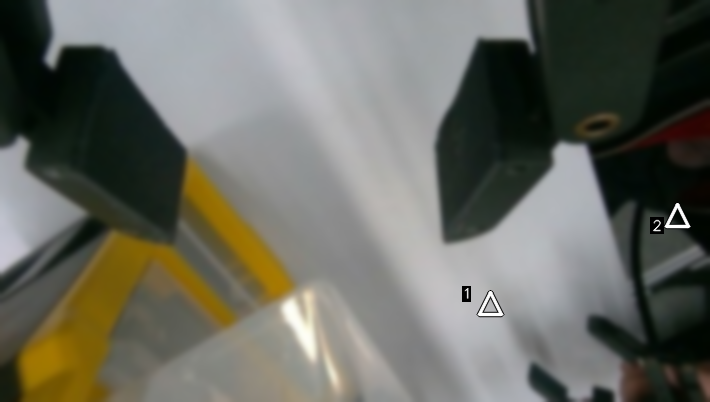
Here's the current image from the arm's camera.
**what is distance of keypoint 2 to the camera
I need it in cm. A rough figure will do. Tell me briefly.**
It's about 55 cm away.

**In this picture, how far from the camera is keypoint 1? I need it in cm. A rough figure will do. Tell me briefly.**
Its depth is about 42 cm.

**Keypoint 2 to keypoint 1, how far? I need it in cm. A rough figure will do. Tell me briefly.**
About 32 cm apart.

